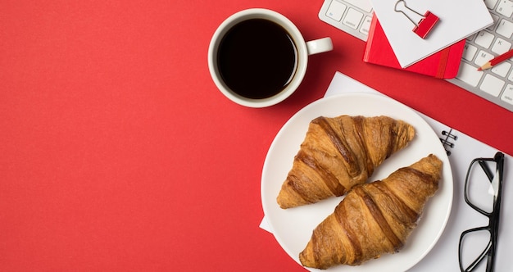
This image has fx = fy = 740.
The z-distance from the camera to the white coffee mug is 697 mm.
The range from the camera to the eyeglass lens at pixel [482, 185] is 727 mm.
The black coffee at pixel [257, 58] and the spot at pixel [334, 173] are 131 mm apart.
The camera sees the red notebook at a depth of 719 mm.
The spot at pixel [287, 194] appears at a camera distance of 692 mm.
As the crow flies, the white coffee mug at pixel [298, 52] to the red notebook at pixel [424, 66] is 126 mm.
